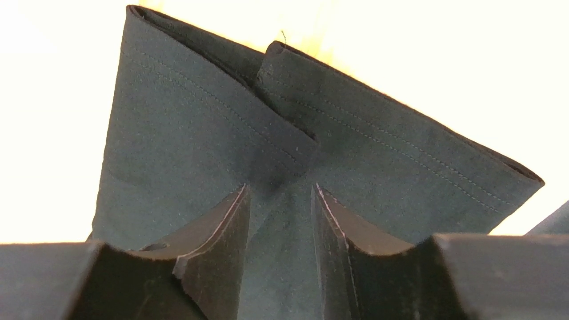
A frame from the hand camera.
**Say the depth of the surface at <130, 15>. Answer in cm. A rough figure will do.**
around 15cm

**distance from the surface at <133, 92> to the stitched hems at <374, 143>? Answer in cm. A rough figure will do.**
around 15cm

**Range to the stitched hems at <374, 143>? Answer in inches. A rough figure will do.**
around 6in

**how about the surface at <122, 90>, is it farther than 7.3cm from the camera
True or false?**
true

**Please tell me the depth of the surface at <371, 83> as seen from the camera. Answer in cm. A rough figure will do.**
around 15cm

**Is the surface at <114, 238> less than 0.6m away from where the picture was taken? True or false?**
true

